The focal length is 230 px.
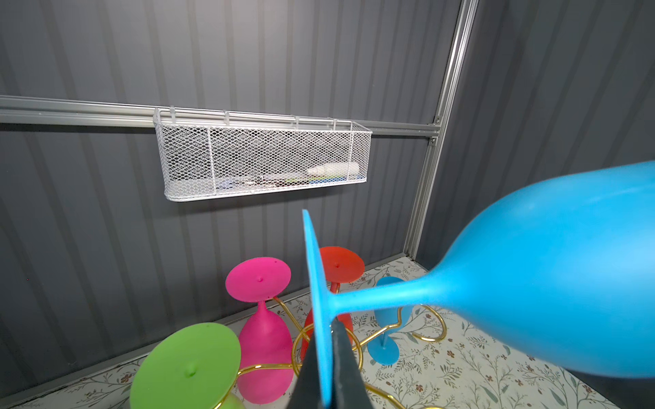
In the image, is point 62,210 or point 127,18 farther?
point 62,210

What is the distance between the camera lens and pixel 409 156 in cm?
77.4

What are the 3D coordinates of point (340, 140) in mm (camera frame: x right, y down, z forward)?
(26, -126, 480)

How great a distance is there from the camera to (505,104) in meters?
0.621

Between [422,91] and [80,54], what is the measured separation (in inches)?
29.67

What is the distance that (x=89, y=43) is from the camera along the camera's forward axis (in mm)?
330

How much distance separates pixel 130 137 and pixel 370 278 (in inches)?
27.43

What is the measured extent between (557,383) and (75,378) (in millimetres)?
996

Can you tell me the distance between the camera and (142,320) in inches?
19.90

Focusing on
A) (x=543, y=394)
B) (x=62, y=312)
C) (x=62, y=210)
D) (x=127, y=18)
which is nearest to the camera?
(x=127, y=18)

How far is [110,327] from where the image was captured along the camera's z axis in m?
0.477

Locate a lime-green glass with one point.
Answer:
(188, 365)

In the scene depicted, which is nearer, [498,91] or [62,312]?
[62,312]

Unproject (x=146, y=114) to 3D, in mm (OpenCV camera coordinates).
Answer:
(-298, -139, 377)

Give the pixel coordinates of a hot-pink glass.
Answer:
(262, 340)

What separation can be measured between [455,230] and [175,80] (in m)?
0.848

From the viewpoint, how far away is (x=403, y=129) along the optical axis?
68.9cm

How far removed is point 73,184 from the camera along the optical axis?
373 millimetres

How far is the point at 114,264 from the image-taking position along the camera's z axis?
0.441 m
